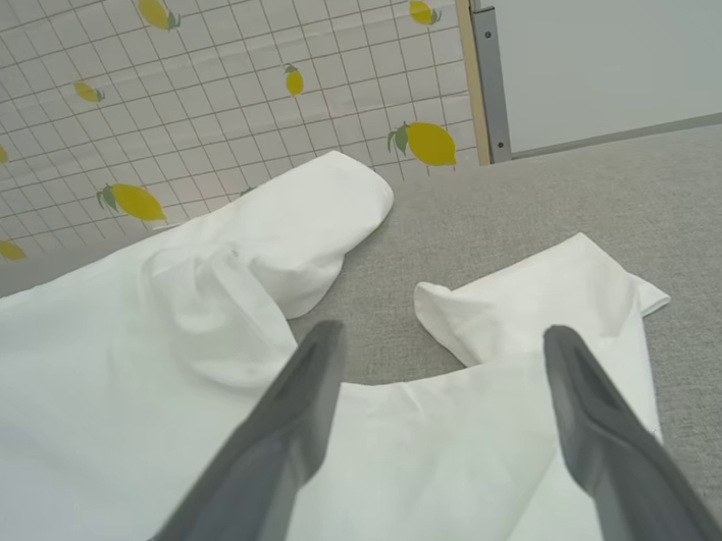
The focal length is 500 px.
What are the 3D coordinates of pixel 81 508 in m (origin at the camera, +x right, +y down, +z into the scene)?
(-0.125, 0.108, 0.236)

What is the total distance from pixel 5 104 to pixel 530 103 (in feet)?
3.190

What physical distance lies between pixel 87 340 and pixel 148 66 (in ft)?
2.379

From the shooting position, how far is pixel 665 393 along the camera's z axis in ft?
0.625

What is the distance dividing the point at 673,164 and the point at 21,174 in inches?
44.57

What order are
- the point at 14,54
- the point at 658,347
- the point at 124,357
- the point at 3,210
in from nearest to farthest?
the point at 658,347, the point at 124,357, the point at 14,54, the point at 3,210

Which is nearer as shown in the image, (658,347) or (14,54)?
(658,347)

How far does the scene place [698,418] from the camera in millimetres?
178

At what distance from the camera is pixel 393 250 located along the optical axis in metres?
0.336

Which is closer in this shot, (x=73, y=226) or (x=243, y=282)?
(x=243, y=282)

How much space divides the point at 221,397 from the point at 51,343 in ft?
0.418

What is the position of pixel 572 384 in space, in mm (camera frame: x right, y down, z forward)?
(38, 20, 85)

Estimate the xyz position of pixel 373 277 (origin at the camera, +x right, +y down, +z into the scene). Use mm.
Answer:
(9, 5, 314)

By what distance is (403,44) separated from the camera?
82.5 cm

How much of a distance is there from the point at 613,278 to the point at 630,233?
0.061 meters

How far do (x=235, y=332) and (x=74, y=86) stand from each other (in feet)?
2.819

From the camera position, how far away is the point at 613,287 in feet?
0.757

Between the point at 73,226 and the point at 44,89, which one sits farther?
the point at 73,226

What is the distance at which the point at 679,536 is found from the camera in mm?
58

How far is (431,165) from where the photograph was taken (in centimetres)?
93.0

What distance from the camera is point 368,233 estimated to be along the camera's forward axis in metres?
0.351

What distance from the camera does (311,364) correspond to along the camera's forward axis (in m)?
0.095

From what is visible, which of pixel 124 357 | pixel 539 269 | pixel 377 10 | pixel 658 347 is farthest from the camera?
pixel 377 10
